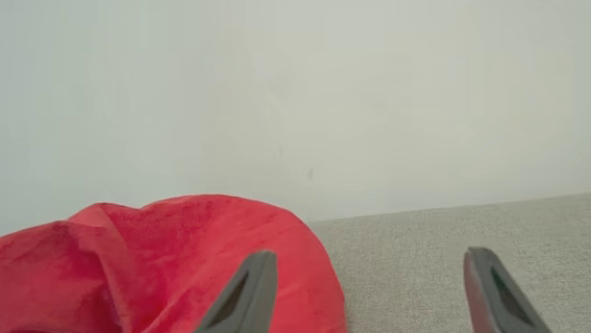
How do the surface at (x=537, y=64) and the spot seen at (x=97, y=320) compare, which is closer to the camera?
The spot seen at (x=97, y=320)
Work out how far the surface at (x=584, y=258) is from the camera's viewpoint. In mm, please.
297 mm
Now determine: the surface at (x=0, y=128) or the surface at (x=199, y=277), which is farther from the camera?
The surface at (x=0, y=128)
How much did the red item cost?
can't tell from the photo
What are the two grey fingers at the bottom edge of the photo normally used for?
gripping and holding objects
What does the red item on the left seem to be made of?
It seems to be made of soft fabric.
